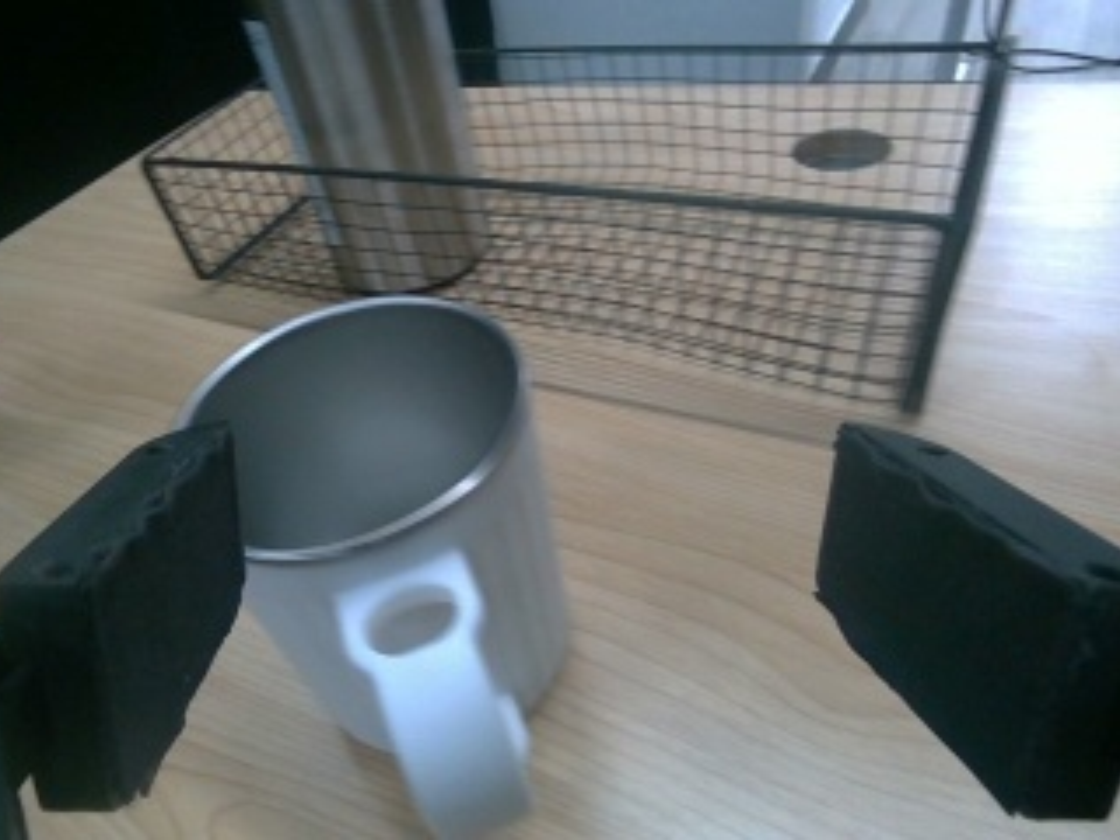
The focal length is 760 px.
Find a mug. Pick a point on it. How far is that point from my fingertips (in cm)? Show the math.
Where the fingertips would meet: at (524, 463), depth ≈ 11.2 cm
Mug: at (369, 400), depth ≈ 22.2 cm
Forward = object depth − fingertip depth = 22.2 − 11.2 = 11.0 cm
Right of the fingertips ≈ -3.6 cm
Down from the fingertips ≈ -1.2 cm
Straight-line distance = √(forward² + right² + down²) = √(11.0² + (-3.6)² + (-1.2)²) = 11.6 cm
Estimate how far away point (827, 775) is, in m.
0.190
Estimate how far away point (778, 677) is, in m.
0.210
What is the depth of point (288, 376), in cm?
21.0
